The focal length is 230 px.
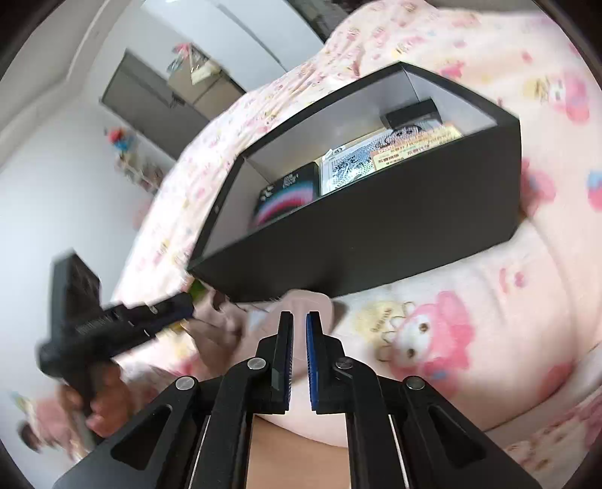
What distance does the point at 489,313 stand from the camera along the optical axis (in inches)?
4.22

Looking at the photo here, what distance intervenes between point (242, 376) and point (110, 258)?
2461 mm

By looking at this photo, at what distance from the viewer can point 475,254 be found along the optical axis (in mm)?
132

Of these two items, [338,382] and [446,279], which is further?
[446,279]

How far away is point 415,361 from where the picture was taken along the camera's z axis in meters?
0.13

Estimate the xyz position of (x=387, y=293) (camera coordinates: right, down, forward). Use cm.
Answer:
(6.6, 2.6, 16.3)

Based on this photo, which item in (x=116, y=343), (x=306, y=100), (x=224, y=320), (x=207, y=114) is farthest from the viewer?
(x=207, y=114)

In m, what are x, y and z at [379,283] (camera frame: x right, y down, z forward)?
(0.063, 0.020, 0.173)

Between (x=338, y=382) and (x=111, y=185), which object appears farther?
(x=111, y=185)

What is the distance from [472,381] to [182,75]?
7.857 ft

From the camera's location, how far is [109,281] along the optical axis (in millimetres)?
1660

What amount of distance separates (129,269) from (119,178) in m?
1.93

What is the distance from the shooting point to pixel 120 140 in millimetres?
1898

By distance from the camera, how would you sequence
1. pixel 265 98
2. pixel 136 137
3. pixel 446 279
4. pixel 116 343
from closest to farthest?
pixel 446 279 → pixel 116 343 → pixel 265 98 → pixel 136 137

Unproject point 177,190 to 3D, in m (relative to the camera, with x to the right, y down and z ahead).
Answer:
(-0.545, -0.299, 0.913)

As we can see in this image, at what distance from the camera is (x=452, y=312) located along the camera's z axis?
12.6cm

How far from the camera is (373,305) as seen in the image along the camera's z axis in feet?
0.54

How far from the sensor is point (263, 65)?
4.493 ft

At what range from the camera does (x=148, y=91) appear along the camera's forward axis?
169.6cm

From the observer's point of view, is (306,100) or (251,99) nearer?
(306,100)

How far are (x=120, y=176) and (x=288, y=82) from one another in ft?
7.66

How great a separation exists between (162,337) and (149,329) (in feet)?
0.69

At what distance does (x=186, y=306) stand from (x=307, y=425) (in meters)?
0.17
